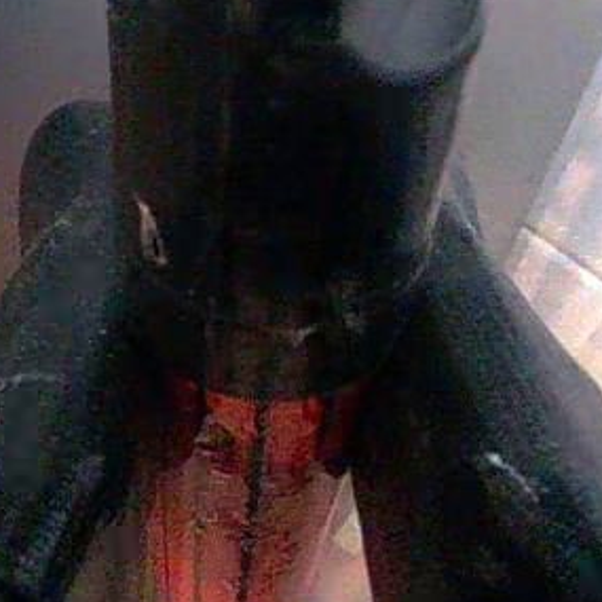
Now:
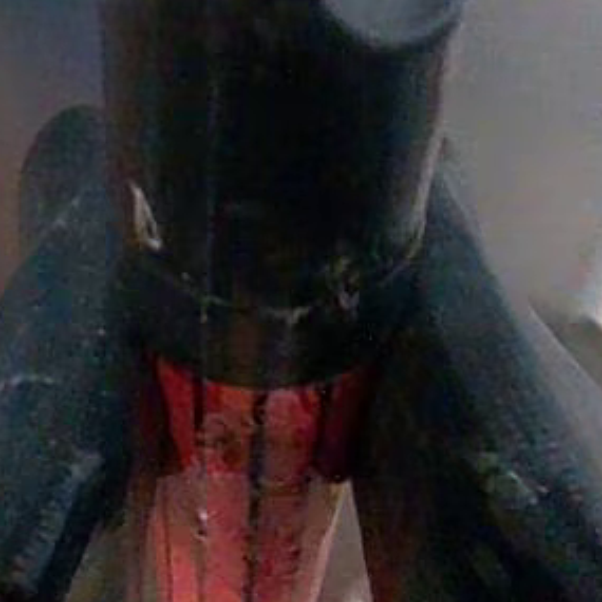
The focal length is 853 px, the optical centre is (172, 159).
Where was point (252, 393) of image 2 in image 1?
on the gripper
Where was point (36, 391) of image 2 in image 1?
on the gripper
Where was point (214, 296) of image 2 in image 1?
on the gripper
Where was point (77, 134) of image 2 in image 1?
on the gripper
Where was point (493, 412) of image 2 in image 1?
on the gripper
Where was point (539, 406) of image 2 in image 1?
on the gripper
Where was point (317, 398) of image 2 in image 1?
on the gripper
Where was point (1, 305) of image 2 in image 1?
on the gripper
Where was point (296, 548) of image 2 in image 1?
on the gripper
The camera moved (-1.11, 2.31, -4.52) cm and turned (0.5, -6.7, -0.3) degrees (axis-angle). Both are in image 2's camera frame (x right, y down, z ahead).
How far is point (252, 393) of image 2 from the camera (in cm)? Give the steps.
Match in image 1: it moves with the camera, so can't triangulate
Depth ≈ 6.7 cm
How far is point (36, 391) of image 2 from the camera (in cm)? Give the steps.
Match in image 1: it moves with the camera, so can't triangulate
Depth ≈ 6.0 cm
